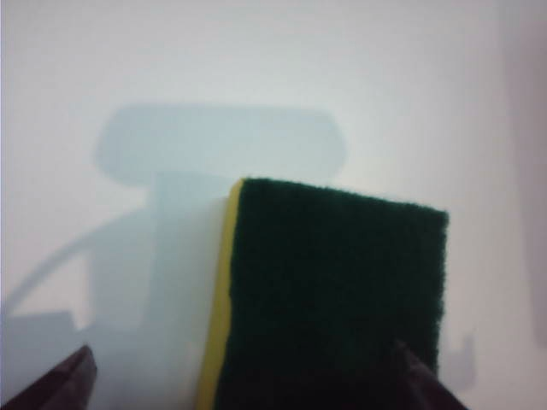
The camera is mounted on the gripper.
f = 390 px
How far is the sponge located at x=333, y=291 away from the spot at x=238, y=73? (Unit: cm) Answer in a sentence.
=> A string stretched from the sponge located at x=333, y=291 to the spot at x=238, y=73 would measure 8.7 cm.
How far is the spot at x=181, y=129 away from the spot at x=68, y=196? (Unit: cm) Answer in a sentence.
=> A string stretched from the spot at x=181, y=129 to the spot at x=68, y=196 would measure 4.2 cm.
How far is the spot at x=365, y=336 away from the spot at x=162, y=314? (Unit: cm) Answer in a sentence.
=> A string stretched from the spot at x=365, y=336 to the spot at x=162, y=314 would measure 6.4 cm.
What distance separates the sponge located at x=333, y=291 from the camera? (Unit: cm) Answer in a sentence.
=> Looking through the camera, the sponge located at x=333, y=291 is about 11.4 cm away.
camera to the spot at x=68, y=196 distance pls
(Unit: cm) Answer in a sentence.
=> The camera sees the spot at x=68, y=196 at a depth of 12.3 cm.
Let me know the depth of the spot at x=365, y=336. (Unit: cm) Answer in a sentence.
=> The camera sees the spot at x=365, y=336 at a depth of 11.6 cm.
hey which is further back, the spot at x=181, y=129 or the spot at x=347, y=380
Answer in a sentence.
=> Of the spot at x=181, y=129 and the spot at x=347, y=380, the one sitting further away is the spot at x=181, y=129.
